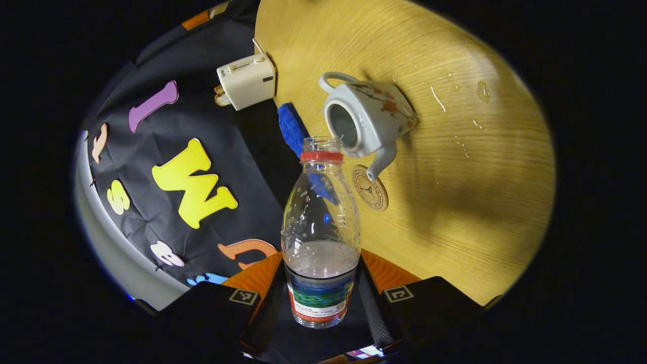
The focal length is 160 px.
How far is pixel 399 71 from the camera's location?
0.105 m

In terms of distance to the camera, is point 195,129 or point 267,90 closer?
point 267,90

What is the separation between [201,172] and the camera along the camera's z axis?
497 millimetres

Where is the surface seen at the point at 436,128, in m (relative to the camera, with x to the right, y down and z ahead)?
(0.107, -0.059, 0.114)

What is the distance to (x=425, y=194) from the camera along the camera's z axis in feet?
0.566

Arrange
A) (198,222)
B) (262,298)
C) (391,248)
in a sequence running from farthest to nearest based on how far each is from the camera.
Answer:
(198,222) → (391,248) → (262,298)

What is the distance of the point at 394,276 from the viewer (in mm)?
84

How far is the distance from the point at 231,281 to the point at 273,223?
590mm

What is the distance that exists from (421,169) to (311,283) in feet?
0.560

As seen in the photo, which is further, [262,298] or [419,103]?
[419,103]

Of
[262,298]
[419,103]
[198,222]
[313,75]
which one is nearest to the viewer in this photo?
[262,298]

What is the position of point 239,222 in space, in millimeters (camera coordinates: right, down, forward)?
(-351, 183, 595)

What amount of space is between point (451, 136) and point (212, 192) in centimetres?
70.7

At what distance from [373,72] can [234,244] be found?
31.97 inches

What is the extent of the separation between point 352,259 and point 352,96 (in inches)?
5.09

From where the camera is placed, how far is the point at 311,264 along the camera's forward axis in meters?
0.090

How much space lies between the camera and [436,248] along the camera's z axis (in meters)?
0.184

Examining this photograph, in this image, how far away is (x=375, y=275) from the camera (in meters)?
0.088

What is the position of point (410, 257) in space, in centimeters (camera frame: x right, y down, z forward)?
(18.2, 17.4, 26.6)

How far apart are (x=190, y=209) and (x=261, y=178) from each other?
37.6 cm

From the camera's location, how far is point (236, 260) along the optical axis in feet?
2.085

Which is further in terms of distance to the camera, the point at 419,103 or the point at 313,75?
the point at 313,75

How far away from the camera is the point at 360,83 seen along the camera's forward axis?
10.2 cm
